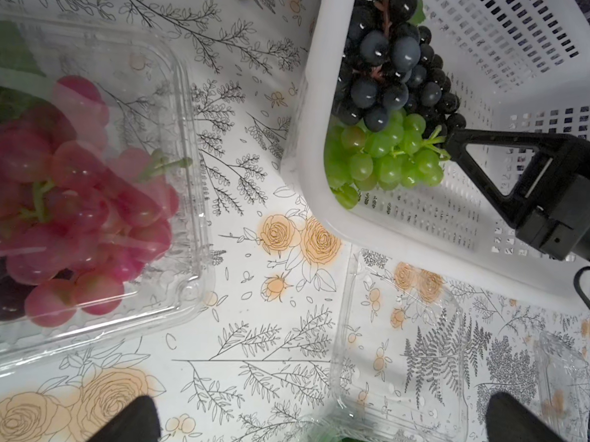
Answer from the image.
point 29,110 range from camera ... 14.0 centimeters.
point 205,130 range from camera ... 23.4 centimeters.
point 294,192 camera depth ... 26.7 centimeters.
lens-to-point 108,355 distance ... 20.6 centimeters.
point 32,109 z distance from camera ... 14.0 centimeters.
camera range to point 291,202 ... 26.6 centimeters.
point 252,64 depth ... 25.0 centimeters.
